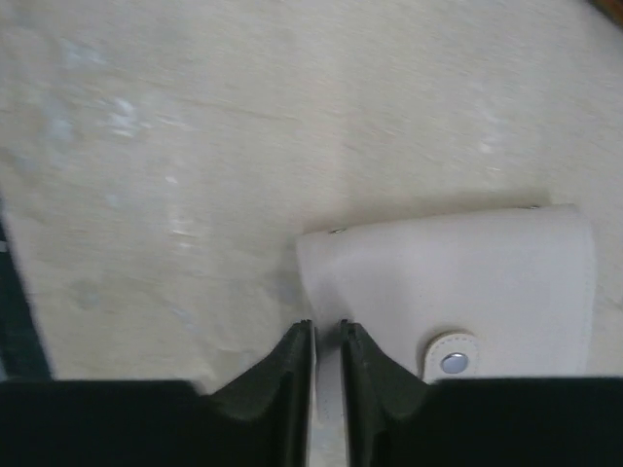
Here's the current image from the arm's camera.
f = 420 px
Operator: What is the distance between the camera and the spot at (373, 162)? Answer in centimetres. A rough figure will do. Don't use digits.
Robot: Sixteen centimetres.
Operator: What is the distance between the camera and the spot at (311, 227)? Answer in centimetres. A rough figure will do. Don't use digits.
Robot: Seventeen centimetres.
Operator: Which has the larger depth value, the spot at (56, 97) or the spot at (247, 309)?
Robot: The spot at (247, 309).
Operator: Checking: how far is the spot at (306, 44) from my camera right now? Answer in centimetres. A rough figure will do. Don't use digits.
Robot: Fifteen centimetres.
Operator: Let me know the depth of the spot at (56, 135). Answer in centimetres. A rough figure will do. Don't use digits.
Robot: Sixteen centimetres.
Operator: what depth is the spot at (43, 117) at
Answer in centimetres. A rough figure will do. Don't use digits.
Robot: Sixteen centimetres.
